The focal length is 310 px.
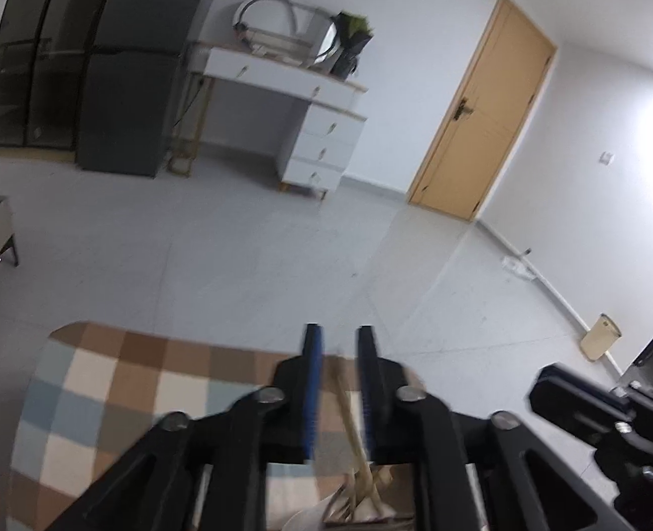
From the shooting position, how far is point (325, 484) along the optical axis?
298mm

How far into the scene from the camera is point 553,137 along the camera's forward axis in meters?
2.077

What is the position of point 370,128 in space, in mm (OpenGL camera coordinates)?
(313, 989, -2076)

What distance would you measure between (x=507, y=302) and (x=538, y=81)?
216.5 cm

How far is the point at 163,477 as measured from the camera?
4.6 cm

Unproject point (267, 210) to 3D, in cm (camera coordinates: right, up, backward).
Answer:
(-29.9, 27.9, -154.6)

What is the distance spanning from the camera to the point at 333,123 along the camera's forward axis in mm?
1528

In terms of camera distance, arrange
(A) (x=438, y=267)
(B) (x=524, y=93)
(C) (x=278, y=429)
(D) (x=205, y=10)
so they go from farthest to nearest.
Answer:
(B) (x=524, y=93)
(A) (x=438, y=267)
(D) (x=205, y=10)
(C) (x=278, y=429)

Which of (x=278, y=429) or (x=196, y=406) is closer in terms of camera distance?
(x=278, y=429)

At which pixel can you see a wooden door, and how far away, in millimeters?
[479,118], 2202 millimeters

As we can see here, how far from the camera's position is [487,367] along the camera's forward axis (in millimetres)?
1137

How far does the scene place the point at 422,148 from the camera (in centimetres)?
229.1

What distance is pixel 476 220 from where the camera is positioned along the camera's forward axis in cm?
295.1

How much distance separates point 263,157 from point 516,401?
2.039 m

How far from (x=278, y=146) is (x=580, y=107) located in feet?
8.604

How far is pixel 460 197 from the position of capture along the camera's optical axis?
2714 mm

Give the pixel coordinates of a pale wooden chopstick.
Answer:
[349,420]

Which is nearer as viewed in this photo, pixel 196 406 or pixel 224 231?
pixel 196 406

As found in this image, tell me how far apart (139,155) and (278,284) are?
0.992m
